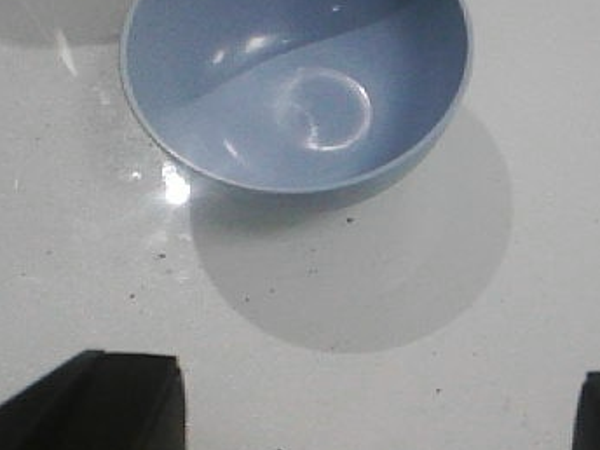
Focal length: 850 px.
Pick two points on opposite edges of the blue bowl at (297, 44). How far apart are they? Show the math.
Real size ≈ 13.1 cm
Edge pixels: (121, 52), (468, 52)
Apparent size = 468 − 121 = 347 px
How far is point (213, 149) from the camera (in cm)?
36.2
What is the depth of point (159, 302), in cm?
34.1
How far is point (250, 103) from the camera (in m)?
0.374
